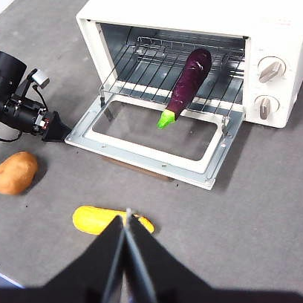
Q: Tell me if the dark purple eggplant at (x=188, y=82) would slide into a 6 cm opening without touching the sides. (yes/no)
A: yes
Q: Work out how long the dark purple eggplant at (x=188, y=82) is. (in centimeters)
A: ~14.2 cm
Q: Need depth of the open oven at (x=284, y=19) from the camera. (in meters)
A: ~0.443 m
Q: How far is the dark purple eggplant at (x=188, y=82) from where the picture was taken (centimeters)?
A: ~54.6 cm
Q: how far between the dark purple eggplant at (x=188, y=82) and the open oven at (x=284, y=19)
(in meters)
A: ~0.159 m
